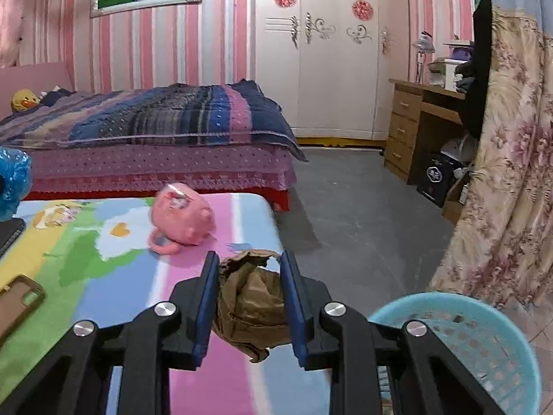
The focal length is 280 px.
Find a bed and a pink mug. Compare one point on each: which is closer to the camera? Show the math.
Bed: pixel (140, 142), depth ≈ 107.6 cm
Pink mug: pixel (183, 221), depth ≈ 35.7 cm
Depths: 35.7 < 107.6
Closer: pink mug
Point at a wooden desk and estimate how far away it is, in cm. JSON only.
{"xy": [420, 125], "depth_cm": 160.7}
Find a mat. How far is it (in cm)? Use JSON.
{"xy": [202, 384], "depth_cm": 19.7}
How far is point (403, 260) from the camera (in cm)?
105.7
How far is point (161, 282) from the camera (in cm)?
31.5
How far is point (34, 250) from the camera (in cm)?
34.0
